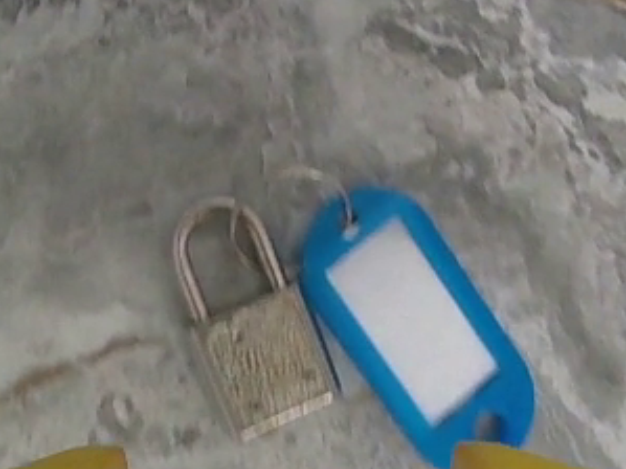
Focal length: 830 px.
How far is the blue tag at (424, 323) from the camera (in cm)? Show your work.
True span ≈ 2.2 cm
Endpoints: (358, 368), (476, 289)
Span in the image = √((476 − 358)² + (368 − 289)²) = 142 px
Depth = focal length × true span ÷ span in the image = 830 × 2.2 ÷ 142 = 12.9 cm
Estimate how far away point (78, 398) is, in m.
0.12
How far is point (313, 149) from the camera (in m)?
0.12
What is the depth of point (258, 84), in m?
0.12
